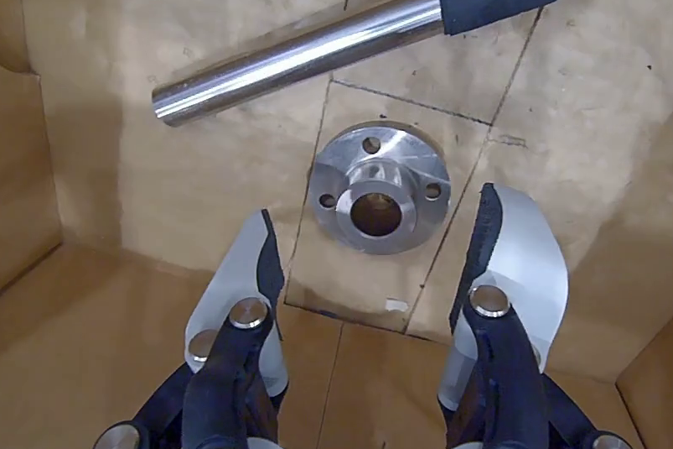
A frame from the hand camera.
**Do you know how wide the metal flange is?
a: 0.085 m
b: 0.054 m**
b

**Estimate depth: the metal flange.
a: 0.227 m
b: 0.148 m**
b

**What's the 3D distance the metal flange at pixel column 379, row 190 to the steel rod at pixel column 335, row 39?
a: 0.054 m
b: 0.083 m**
a

